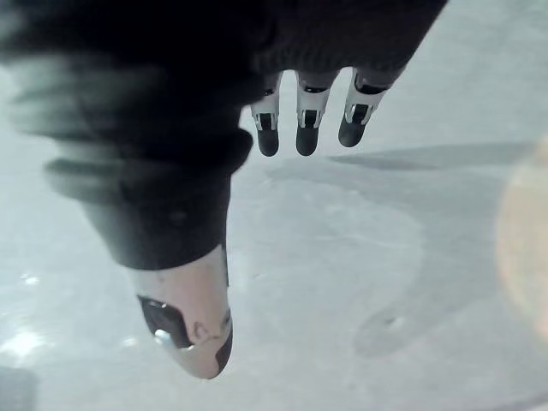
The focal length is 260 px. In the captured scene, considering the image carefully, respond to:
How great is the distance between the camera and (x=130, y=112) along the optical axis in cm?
3.8

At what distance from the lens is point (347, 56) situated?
8.0 centimetres

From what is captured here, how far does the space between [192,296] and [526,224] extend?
9.21 inches

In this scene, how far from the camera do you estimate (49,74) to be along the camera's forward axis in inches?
1.42

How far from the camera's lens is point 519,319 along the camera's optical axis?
167 millimetres

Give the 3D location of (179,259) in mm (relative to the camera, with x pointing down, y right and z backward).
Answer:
(11, -21, -62)

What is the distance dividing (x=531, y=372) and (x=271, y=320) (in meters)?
0.171

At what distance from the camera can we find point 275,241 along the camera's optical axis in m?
0.217

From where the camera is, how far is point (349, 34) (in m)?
0.068

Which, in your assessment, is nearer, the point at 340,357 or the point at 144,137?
the point at 144,137

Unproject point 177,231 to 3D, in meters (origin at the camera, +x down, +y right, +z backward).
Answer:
(0.004, -0.019, -0.054)

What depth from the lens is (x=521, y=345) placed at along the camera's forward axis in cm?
16.2

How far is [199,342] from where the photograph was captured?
8.8 centimetres

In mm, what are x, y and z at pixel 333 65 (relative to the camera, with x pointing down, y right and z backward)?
(-49, 22, -85)

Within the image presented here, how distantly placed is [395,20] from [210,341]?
0.111 meters

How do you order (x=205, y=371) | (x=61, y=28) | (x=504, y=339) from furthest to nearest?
(x=504, y=339) → (x=205, y=371) → (x=61, y=28)

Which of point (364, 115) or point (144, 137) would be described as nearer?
point (144, 137)

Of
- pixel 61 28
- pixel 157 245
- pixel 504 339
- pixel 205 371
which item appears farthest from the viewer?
pixel 504 339

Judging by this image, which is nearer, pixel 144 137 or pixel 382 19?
pixel 144 137

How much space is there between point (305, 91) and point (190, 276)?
0.135 metres

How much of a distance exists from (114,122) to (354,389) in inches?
8.69

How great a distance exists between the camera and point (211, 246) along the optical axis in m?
0.068
